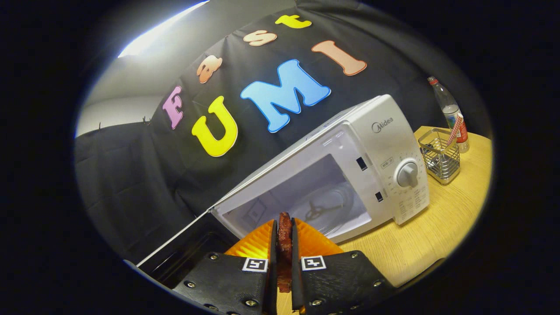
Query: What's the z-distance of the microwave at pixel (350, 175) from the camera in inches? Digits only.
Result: 6.5
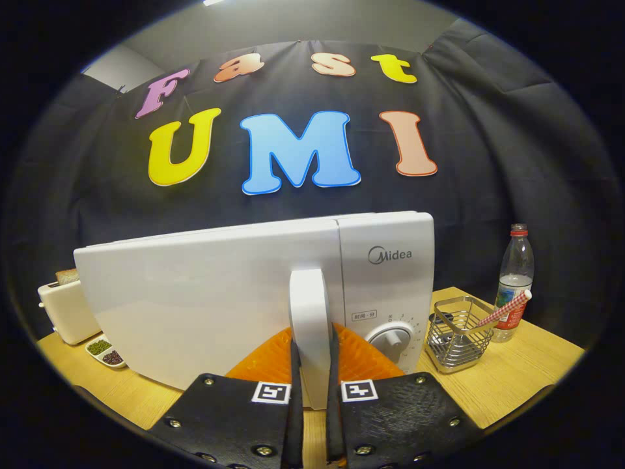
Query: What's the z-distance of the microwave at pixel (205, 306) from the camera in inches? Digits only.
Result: 5.2
